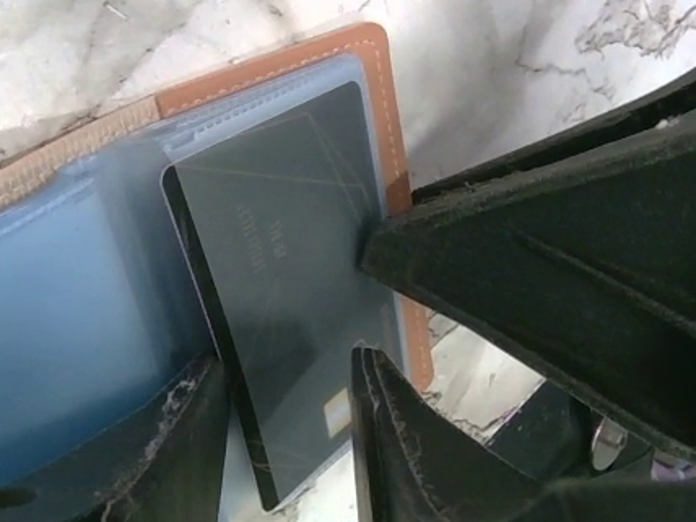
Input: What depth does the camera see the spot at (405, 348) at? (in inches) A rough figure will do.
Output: Approximately 8 inches.
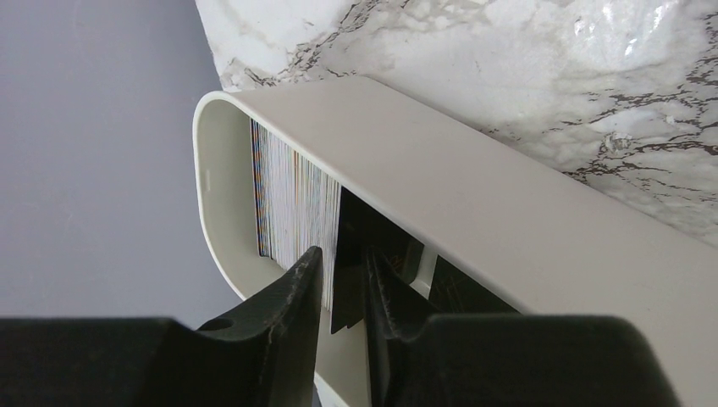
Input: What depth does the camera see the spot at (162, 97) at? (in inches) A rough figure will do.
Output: Approximately 11 inches.
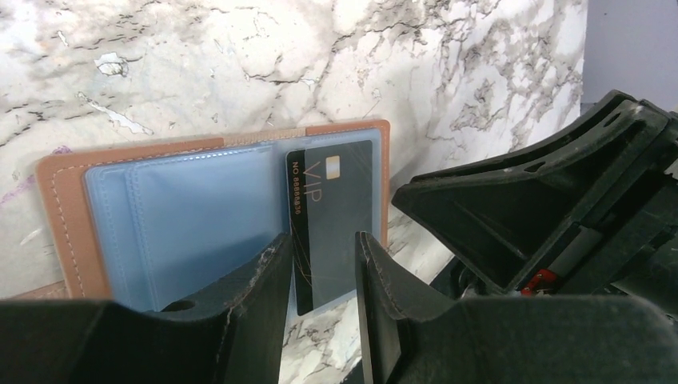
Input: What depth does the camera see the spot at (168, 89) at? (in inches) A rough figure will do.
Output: Approximately 5 inches.
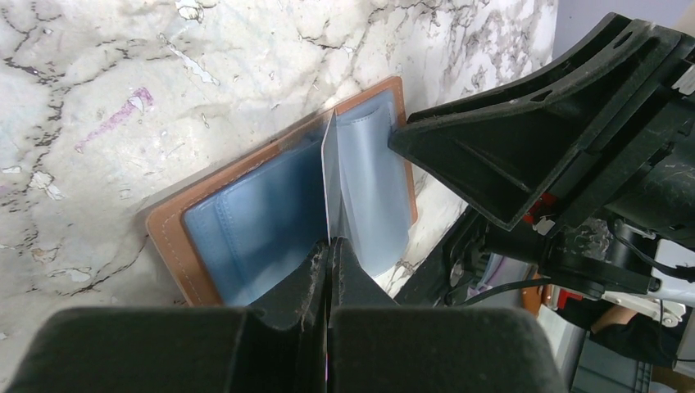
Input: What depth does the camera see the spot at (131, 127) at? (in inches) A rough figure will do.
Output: Approximately 4 inches.
